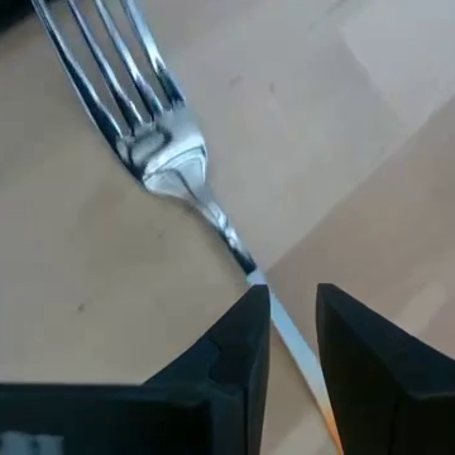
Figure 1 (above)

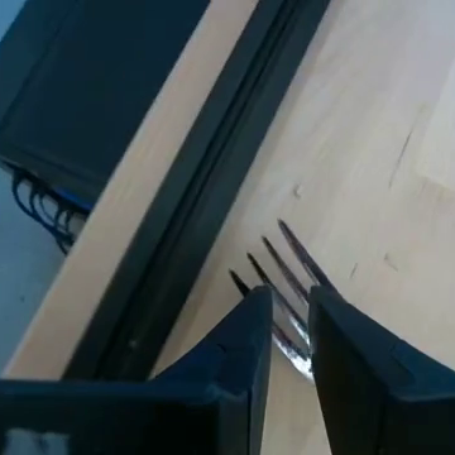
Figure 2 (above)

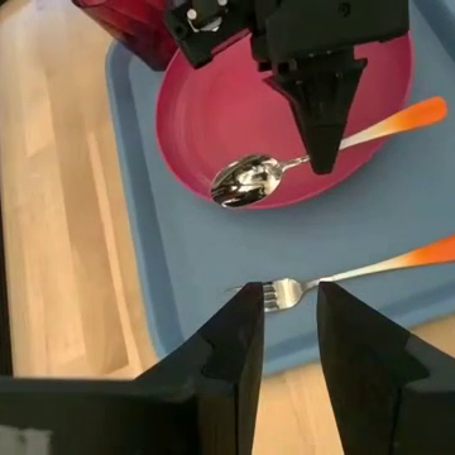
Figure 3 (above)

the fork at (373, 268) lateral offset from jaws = right: 9.0 cm
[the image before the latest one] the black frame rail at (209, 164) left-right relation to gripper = left
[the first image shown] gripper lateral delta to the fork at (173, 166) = left: 3.3 cm
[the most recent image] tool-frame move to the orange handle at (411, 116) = right: 9.9 cm, up: 3.5 cm, forward: 19.0 cm
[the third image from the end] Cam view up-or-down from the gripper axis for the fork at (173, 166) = up
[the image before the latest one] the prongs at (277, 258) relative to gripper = left: 0.1 cm, up: 0.2 cm, forward: 2.5 cm
